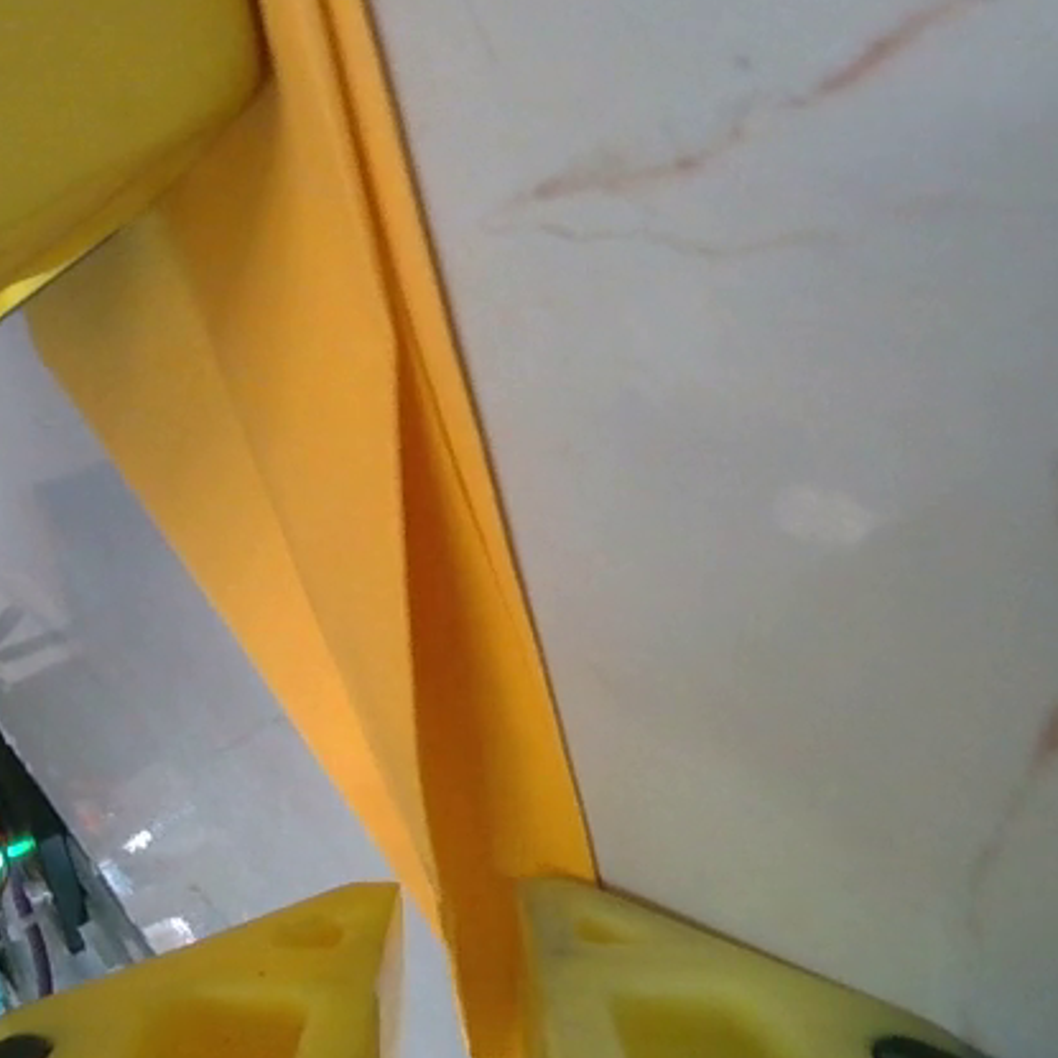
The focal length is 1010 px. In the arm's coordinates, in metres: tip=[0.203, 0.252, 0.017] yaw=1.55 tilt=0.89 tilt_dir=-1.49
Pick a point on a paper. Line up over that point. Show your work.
Paper: pixel (327, 419)
Spot straight below the gripper: (472, 921)
Gap right in the picture ≈ -0.027 m
Gap up in the picture ≈ 0.041 m
Picture right, in the arm's axes = (cos(yaw), sin(yaw)) = (cos(1.55), sin(1.55)) = (0.021, 1.000)
Picture up, in the arm's axes = (-sin(yaw), cos(yaw)) = (-1.000, 0.021)
Move = gap right × picture right + gap up × picture up = -0.027 × (0.021, 1.000) + 0.041 × (-1.000, 0.021) = (-0.042, -0.026) m
Target = tip + move = (0.203, 0.252) + (-0.042, -0.026) = (0.161, 0.226) m
Length of the move = √((-0.042)² + (-0.026)²) = 0.049 m
Lined up before the move (within 0.02 m)? 0.049 ≥ 0.02, so no
